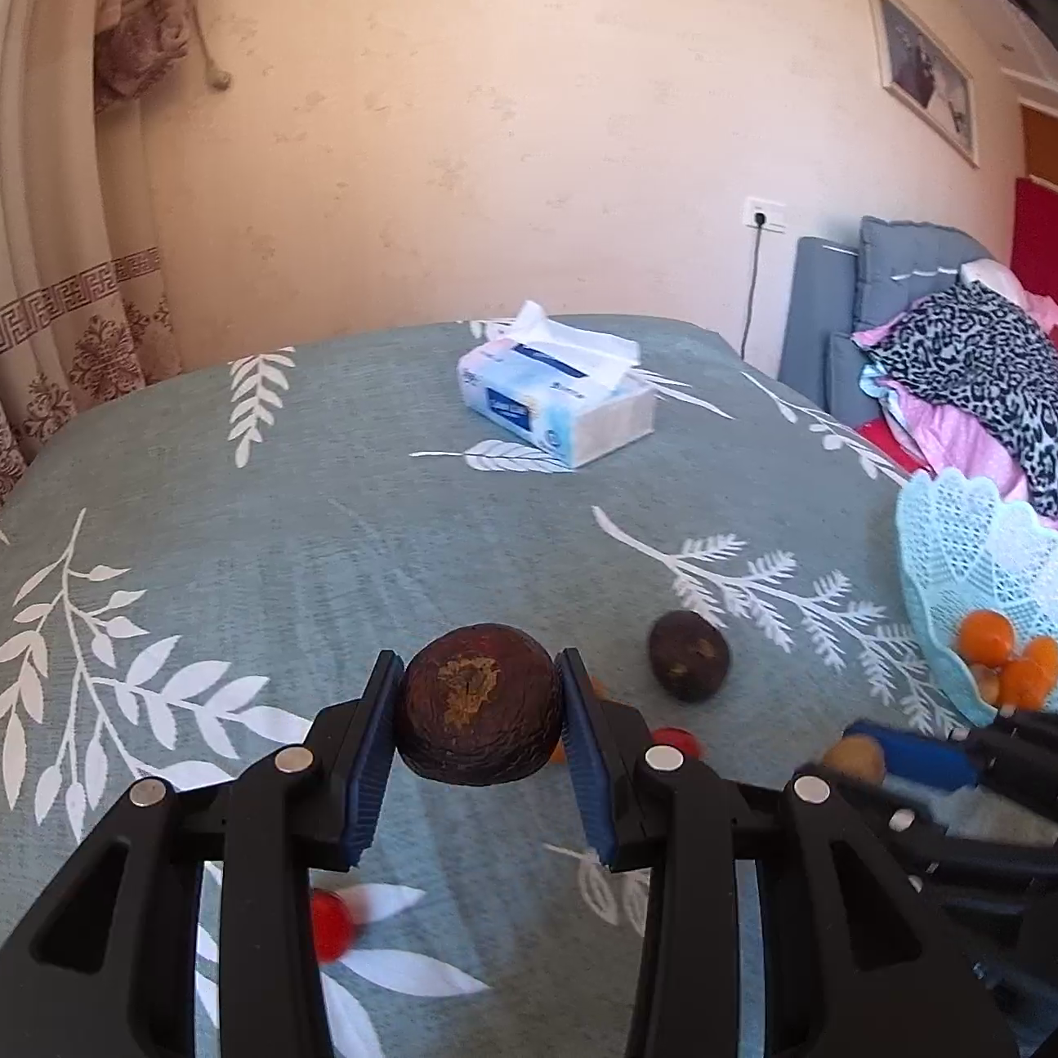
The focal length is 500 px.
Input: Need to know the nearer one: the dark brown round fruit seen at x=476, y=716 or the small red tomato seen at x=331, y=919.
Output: the dark brown round fruit
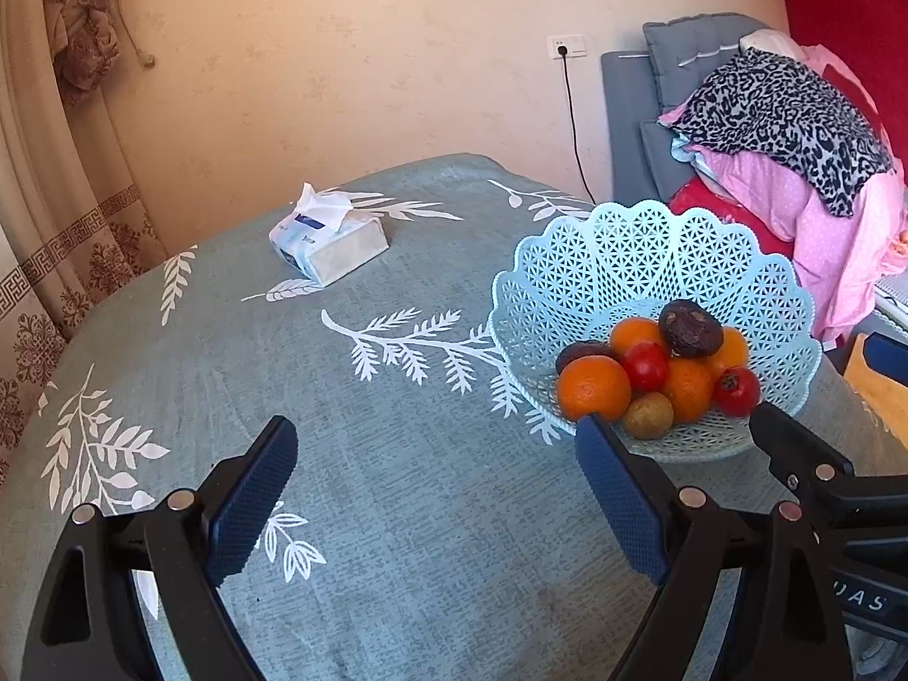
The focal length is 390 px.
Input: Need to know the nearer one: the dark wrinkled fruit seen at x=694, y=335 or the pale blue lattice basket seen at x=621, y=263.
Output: the dark wrinkled fruit
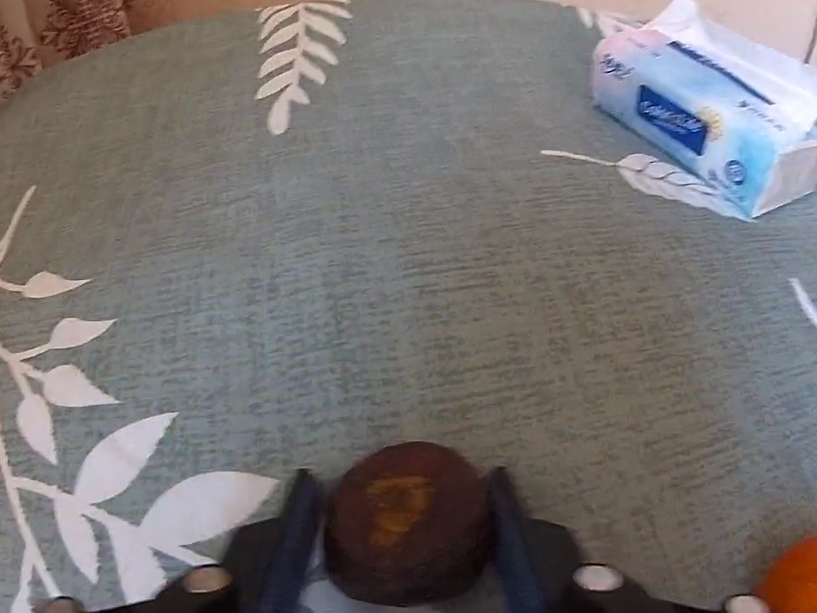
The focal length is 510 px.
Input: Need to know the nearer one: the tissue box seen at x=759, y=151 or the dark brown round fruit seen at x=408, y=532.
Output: the dark brown round fruit
